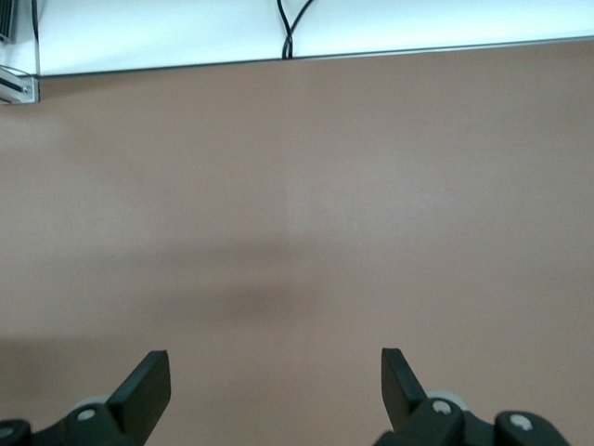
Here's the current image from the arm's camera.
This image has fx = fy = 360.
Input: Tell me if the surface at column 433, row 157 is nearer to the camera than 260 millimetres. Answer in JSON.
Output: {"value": false}
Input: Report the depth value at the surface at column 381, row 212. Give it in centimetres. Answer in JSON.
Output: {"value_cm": 56.2}
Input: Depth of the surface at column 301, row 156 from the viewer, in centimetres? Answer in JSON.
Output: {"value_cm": 57.0}
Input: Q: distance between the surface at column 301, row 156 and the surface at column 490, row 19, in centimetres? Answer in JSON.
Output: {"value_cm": 36.1}
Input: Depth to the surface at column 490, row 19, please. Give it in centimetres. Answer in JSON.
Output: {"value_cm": 55.0}
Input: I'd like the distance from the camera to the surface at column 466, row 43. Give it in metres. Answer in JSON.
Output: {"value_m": 0.552}
